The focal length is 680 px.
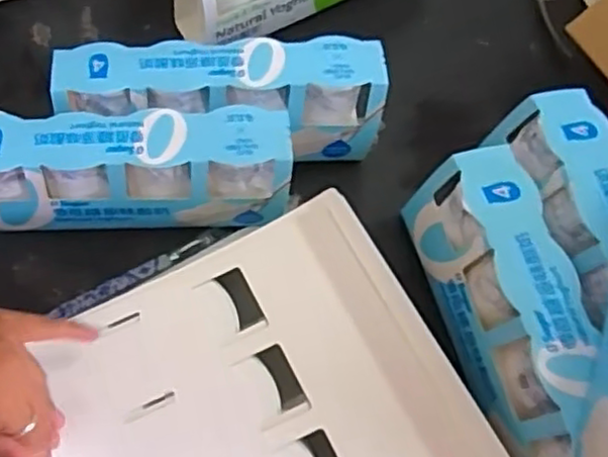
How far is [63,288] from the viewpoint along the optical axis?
0.547 m

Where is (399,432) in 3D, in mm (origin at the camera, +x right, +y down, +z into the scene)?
(58, 135, 468)

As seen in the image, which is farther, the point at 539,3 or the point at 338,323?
the point at 539,3

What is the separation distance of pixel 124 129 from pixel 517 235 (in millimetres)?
296

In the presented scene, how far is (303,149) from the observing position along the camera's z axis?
1.986 feet

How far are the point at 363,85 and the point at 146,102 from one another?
17.3 cm

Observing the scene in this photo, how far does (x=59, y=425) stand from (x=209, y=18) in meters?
0.379

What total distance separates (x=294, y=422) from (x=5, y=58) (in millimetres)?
458

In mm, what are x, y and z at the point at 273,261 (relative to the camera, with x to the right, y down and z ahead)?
(-27, 25, 510)

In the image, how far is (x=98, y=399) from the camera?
456mm

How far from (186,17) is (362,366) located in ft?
1.324

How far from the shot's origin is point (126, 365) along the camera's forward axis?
1.541ft

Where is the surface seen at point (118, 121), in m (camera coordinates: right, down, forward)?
(-0.147, -0.083, 0.511)

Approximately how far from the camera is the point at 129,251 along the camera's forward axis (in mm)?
568

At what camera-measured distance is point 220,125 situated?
523mm

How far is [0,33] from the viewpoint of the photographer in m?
0.651

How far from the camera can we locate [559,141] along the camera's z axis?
562 mm

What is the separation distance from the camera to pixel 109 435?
44.9 centimetres
